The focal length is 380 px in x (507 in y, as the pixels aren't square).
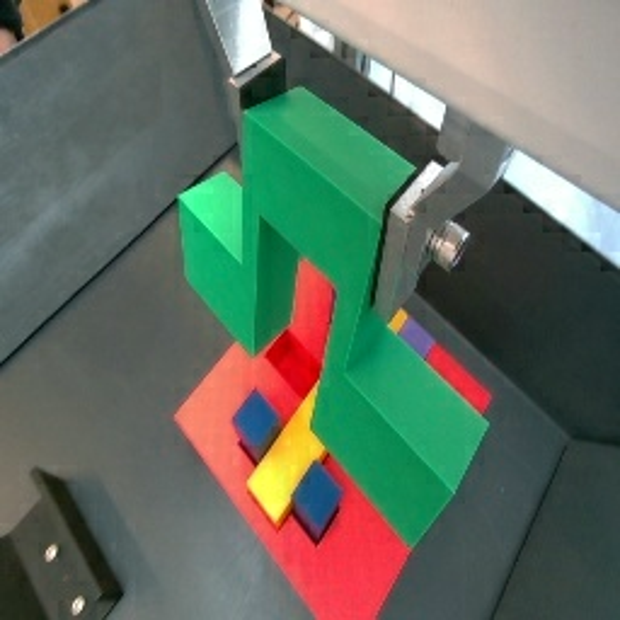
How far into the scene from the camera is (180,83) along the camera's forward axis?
1.778 ft

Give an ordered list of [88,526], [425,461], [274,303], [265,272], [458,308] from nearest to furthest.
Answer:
[425,461] < [265,272] < [274,303] < [88,526] < [458,308]

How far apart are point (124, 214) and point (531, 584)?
0.567 meters

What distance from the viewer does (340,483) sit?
35.4cm

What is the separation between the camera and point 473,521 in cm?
39.0

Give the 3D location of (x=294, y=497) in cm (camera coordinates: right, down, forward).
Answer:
(-0.7, 11.2, 29.9)

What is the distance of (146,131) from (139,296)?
175 millimetres

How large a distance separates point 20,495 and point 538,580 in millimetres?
530

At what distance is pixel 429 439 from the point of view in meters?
0.142

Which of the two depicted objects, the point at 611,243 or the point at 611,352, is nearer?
the point at 611,352

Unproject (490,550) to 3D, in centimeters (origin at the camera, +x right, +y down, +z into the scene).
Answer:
(19.0, 18.4, 38.0)

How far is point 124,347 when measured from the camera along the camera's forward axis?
1.532ft

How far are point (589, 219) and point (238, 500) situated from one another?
17.14 inches

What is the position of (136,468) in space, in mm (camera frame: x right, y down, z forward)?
(-183, 132, 414)

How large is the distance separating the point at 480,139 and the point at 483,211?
1.123 ft

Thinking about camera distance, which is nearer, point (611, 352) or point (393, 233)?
point (393, 233)

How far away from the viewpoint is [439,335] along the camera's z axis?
468mm

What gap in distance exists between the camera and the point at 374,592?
0.321m

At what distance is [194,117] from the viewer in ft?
1.821

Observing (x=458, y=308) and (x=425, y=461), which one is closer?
(x=425, y=461)

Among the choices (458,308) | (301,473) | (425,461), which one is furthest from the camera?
(458,308)

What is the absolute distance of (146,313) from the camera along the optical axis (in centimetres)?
48.5

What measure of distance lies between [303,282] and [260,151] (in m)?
0.298
